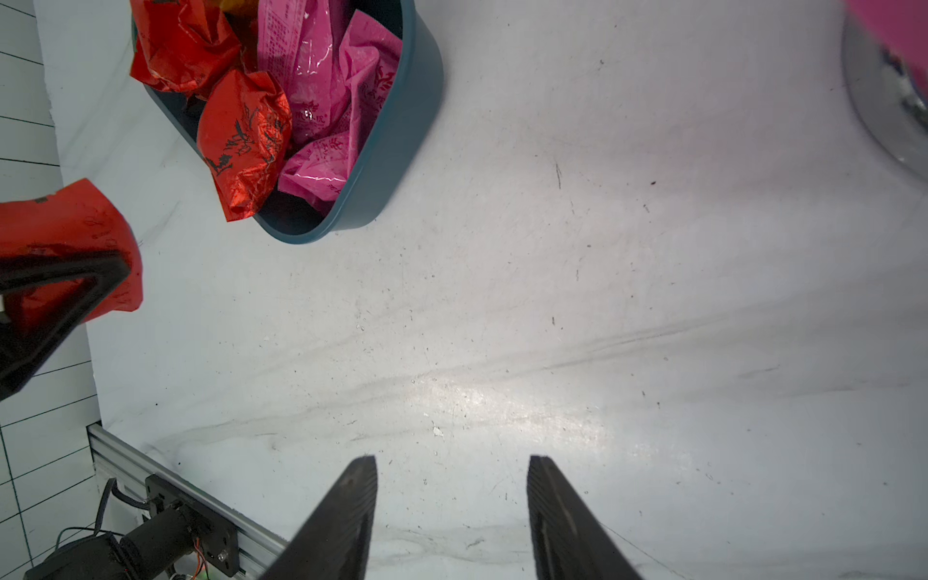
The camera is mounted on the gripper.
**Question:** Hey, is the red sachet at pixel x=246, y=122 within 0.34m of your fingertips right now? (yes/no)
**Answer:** yes

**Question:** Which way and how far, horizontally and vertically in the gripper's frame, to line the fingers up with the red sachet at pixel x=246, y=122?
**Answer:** left: 0.126m and up: 0.085m

